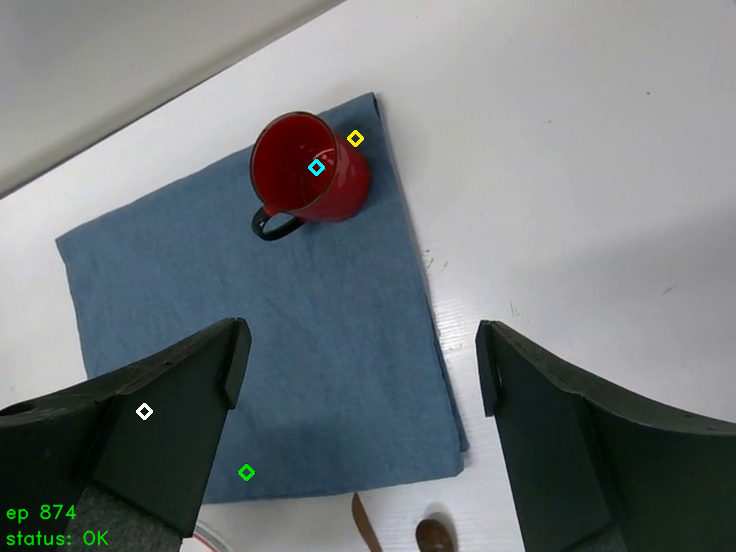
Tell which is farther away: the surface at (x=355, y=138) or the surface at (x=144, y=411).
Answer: The surface at (x=355, y=138).
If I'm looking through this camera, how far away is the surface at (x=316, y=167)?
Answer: 471 millimetres.
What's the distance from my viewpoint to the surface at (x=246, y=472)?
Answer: 484 millimetres.
